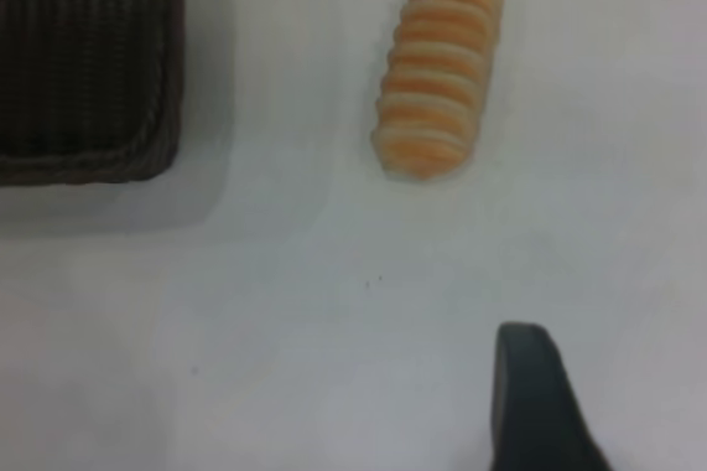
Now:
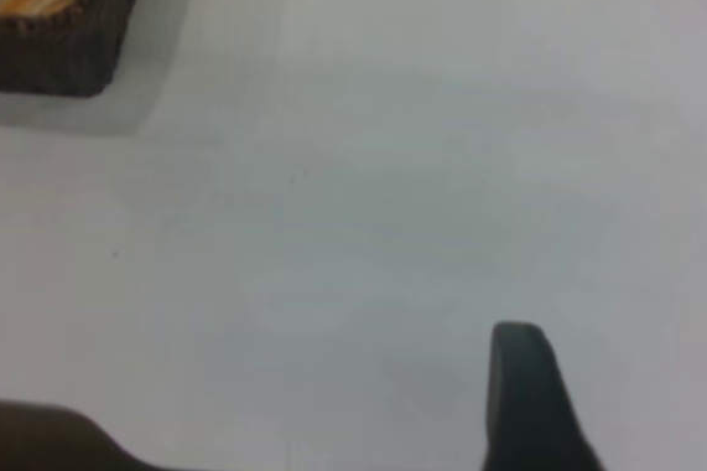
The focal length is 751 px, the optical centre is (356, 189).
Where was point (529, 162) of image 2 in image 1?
[624, 271]
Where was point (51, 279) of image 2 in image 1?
[129, 397]
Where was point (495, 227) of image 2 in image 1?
[585, 347]
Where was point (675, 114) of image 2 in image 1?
out of view
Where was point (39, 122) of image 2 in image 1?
[113, 223]
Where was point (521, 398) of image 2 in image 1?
on the gripper
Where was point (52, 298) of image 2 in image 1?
[130, 417]
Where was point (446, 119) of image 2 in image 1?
[532, 219]
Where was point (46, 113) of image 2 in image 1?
[120, 214]
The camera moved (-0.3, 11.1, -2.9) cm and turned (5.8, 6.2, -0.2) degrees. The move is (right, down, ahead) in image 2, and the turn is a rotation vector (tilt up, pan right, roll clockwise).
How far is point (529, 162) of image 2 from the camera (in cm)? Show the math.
Same point in image 1: (624, 271)
Lens distortion: small
With the camera's turn undone = (624, 271) rotated by (-5.8, -6.2, 0.2) degrees = (538, 346)
Shift in y = 346 - 162 = 184 px
Pixels from centre = 346 - 189 = 157 px
Depth = (focal length × move down - pixels from centre × move ahead) / shift = (751 × 11.1 - 157 × (-2.9)) / 184 = (8336.1 - (-455.3)) / 184 = 8791.4 / 184 = 47.8 cm
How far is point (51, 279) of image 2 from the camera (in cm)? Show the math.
Same point in image 1: (129, 397)
Lens distortion: small
With the camera's turn undone = (129, 397) rotated by (-5.8, -6.2, 0.2) degrees = (26, 491)
Shift in y = 491 - 279 = 212 px
Pixels from centre = 491 - 189 = 302 px
Depth = (focal length × move down - pixels from centre × move ahead) / shift = (751 × 11.1 - 302 × (-2.9)) / 212 = (8336.1 - (-875.8)) / 212 = 9211.9 / 212 = 43.5 cm
